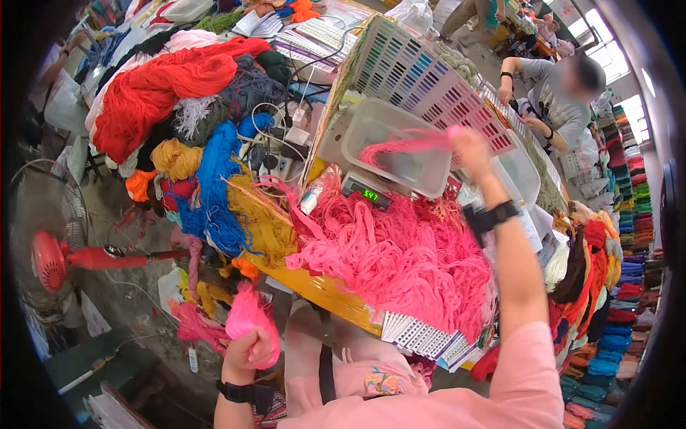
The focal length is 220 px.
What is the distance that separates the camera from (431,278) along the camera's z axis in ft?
1.832

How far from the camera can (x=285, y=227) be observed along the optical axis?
53.8 cm

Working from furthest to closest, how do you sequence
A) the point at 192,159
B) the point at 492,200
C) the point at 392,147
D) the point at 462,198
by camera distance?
the point at 462,198 > the point at 392,147 > the point at 192,159 > the point at 492,200

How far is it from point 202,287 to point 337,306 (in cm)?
72.3

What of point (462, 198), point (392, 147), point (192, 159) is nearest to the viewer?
point (192, 159)

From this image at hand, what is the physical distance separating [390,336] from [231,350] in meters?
0.486

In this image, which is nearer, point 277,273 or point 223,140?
point 223,140

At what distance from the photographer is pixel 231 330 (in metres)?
0.285

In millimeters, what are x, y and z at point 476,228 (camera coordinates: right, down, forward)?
(203, 21, 290)

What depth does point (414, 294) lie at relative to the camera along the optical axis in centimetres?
55.7

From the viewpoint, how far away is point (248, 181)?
512mm

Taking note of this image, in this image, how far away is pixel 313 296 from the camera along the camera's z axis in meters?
0.582

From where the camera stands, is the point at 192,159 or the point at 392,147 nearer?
the point at 192,159

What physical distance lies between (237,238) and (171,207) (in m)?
0.223

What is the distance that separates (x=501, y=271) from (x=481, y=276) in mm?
409

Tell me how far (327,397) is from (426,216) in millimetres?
513

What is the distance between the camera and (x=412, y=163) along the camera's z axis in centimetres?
58.3

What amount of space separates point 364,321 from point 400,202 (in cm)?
36.6

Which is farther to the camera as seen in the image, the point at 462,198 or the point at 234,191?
the point at 462,198

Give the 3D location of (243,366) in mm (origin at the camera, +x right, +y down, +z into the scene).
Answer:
(-167, 252, 275)

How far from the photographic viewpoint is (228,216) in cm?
49.6

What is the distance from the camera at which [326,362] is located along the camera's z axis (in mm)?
407

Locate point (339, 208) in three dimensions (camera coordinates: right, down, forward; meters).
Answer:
(-0.010, -0.015, 0.564)
